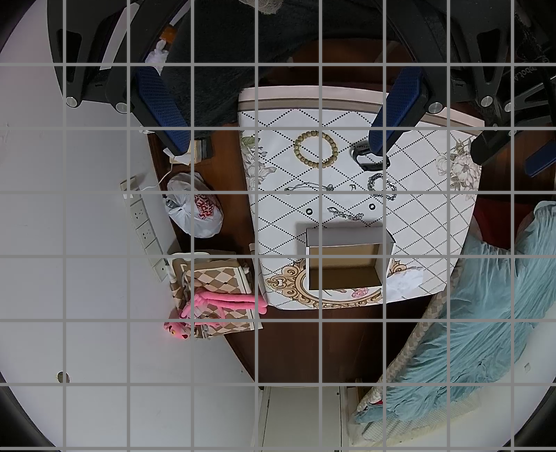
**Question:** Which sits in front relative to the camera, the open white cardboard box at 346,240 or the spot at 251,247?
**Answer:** open white cardboard box at 346,240

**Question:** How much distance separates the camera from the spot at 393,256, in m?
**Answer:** 0.47

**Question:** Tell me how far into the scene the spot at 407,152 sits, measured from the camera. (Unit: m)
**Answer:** 0.36

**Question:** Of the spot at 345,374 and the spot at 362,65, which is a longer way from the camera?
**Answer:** spot at 345,374

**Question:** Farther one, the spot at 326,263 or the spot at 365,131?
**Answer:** spot at 326,263

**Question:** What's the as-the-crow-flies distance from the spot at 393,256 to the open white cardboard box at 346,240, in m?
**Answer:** 0.17

